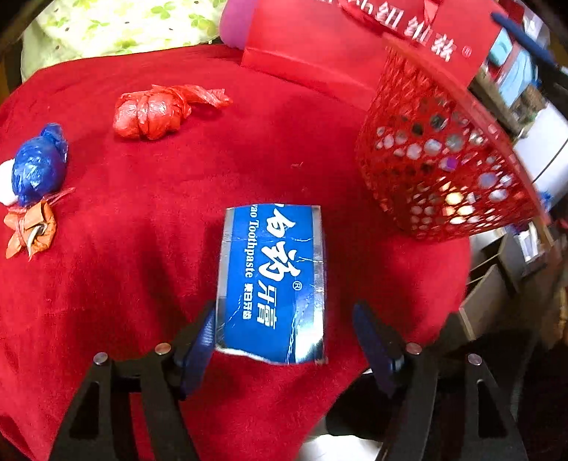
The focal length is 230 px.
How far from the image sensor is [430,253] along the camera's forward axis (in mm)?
193

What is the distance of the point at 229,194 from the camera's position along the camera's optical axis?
0.558ft

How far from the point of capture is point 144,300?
115 millimetres

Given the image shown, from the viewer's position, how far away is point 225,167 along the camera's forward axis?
185 mm

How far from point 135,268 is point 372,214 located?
7.61 inches

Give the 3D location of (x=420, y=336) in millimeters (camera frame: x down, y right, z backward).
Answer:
(85, 113, -147)

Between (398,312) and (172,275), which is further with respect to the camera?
(398,312)

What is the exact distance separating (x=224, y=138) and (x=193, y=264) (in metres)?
0.13

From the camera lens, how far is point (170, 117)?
0.18 m

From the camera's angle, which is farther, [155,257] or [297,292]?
[155,257]

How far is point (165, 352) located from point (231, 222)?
0.08 meters

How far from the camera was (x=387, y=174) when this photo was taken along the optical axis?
0.574 ft

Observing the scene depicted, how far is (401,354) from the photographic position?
0.218 ft

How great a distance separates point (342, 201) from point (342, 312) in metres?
0.10

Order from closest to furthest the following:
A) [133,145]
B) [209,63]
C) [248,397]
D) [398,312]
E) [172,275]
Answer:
[248,397] < [172,275] < [398,312] < [133,145] < [209,63]

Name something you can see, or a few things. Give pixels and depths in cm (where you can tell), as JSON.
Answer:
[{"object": "red mesh basket", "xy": [435, 168]}, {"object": "flattened blue toothpaste box", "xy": [274, 283], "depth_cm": 11.0}]

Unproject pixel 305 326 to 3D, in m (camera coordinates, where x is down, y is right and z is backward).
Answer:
(0.045, 0.010, -0.101)

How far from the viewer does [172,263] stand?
132 mm
